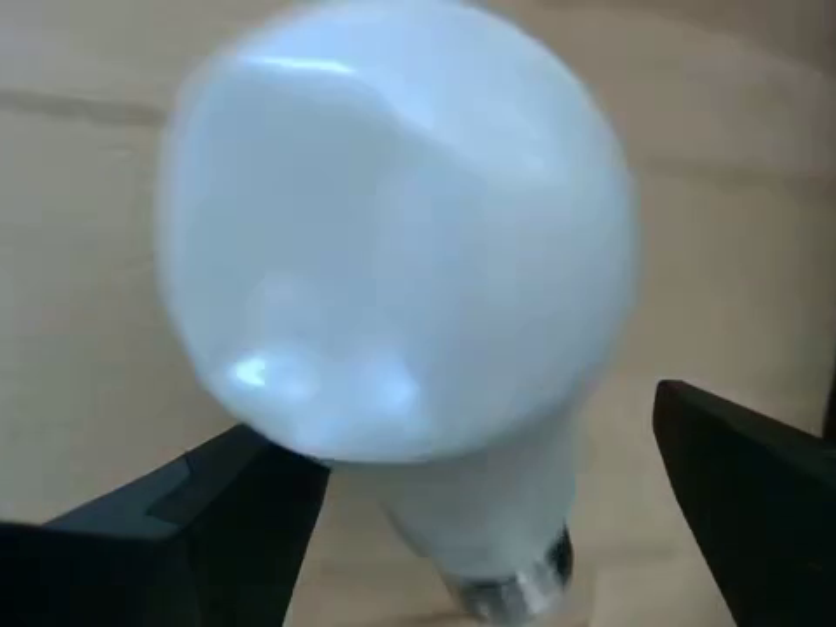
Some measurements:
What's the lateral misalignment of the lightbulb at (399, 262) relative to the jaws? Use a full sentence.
I need to move sideways to line up with the lightbulb at (399, 262), and the move is 0.017 m to the left.
